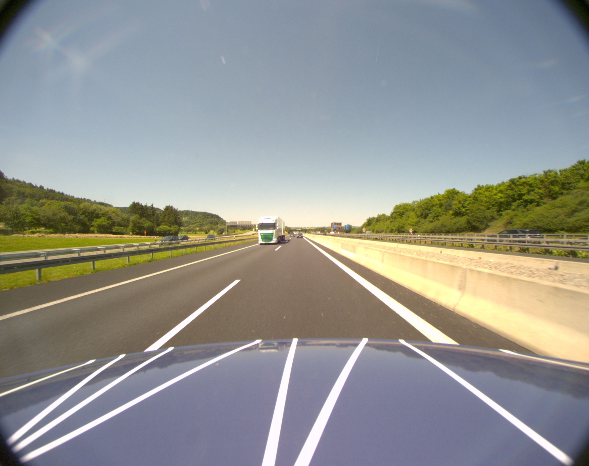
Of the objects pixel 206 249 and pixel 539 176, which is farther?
pixel 539 176

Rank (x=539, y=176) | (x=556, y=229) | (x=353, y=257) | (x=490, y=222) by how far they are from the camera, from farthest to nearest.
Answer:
(x=490, y=222) > (x=539, y=176) > (x=556, y=229) > (x=353, y=257)

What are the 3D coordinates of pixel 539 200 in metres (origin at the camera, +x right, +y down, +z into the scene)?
(43.81, -6.18, 37.11)

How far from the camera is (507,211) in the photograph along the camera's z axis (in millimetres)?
41998

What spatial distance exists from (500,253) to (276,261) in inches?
726

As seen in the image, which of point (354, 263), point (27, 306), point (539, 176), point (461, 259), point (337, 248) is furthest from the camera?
point (539, 176)

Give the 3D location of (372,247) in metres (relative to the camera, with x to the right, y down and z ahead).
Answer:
(4.86, 0.74, 13.07)

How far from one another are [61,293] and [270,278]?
6410mm

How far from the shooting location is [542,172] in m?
38.1

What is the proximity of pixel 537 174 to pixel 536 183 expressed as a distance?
2411 mm

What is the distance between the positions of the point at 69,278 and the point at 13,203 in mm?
69055

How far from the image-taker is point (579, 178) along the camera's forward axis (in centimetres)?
3462

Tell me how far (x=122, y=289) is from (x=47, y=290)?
2.66m

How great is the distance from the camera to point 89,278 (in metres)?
8.68

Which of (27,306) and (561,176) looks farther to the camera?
(561,176)

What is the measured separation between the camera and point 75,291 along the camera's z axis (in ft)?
21.8

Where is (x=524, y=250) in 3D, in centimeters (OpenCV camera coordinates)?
(1904, 123, 1718)

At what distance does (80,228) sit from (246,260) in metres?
86.1

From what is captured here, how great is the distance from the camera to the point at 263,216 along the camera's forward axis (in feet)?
99.1

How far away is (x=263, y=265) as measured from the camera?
1077cm

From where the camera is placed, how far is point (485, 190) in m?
53.1

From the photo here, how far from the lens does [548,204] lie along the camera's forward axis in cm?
3494

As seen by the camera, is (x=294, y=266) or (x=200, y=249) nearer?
(x=294, y=266)
